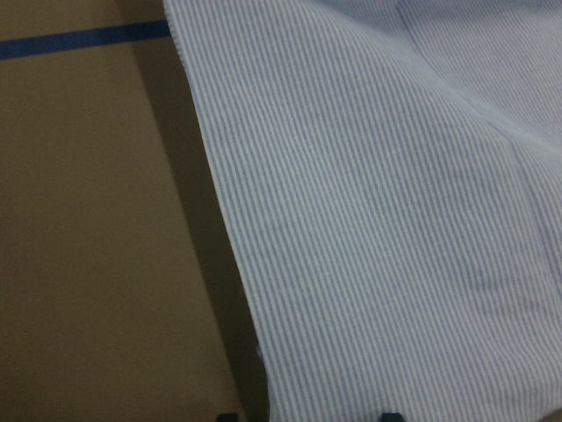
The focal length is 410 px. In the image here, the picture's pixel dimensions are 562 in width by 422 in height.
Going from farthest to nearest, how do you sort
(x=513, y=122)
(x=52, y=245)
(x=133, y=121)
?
(x=513, y=122), (x=133, y=121), (x=52, y=245)

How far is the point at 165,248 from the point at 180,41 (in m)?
0.091

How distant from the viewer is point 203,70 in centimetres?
17.7

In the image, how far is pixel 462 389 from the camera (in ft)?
0.529

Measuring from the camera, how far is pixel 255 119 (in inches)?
6.78

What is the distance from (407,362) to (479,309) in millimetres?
40

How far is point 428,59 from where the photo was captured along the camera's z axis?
216mm

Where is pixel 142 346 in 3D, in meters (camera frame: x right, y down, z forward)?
(-0.053, 0.051, 0.156)

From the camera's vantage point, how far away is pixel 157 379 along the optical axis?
15.4 centimetres

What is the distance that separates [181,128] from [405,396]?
14.6 cm

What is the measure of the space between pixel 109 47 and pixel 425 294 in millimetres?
181

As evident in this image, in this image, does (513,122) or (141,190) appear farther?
(513,122)

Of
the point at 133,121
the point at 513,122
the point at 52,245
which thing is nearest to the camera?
the point at 52,245

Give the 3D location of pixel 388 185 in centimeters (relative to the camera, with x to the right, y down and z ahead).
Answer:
(4.6, -1.2, 17.6)

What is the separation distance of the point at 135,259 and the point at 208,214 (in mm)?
35

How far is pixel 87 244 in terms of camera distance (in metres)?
0.163

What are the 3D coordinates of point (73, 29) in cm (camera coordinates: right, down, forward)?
(-9.8, -8.6, 19.1)

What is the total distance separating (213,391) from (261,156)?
0.308ft

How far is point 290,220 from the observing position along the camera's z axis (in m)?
0.162

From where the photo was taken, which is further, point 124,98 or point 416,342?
point 124,98

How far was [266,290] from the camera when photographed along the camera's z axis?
154mm

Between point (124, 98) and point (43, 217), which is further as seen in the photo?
point (124, 98)

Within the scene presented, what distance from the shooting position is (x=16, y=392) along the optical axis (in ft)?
0.470
